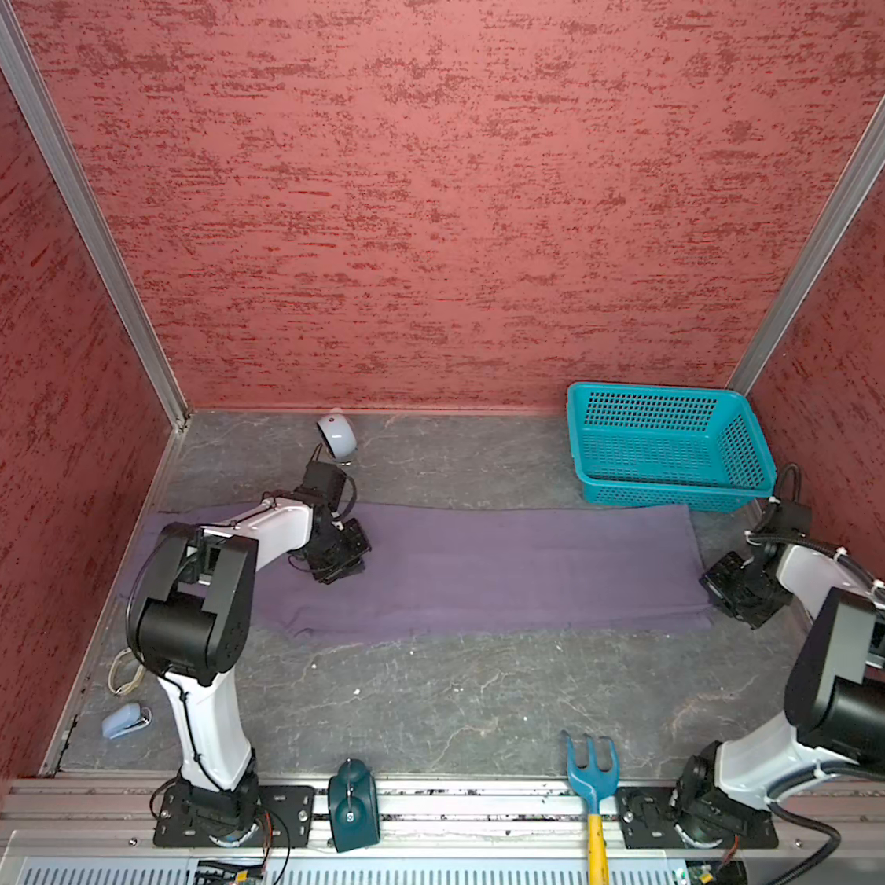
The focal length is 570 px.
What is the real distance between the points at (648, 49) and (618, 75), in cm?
4.4
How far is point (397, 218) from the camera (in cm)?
92.4
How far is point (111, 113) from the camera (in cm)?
81.7
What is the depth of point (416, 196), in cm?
90.0
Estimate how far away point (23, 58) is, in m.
0.752
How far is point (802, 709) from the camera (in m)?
0.487
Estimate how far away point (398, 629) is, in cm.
91.7
